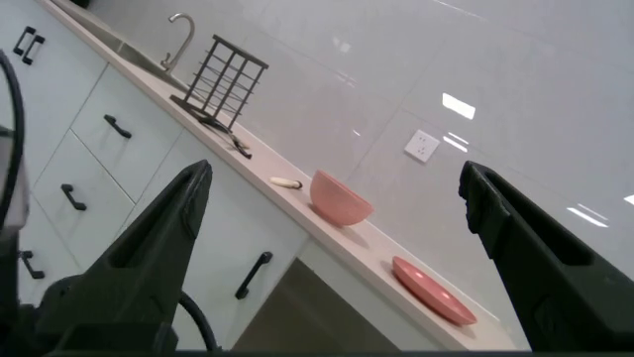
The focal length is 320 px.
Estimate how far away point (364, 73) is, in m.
1.216
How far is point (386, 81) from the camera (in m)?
1.173
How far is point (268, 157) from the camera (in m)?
1.023
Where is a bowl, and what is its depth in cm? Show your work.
Pixel: (340, 198)
Edges: (310, 185), (361, 221)
Size in pixels = sqrt((361 - 310)^2 + (221 - 185)^2) = 62 px
True size ≈ 12.4 cm
Depth = focal length * true size / size in pixels = 320 * 12.4 / 62 = 64.0 cm
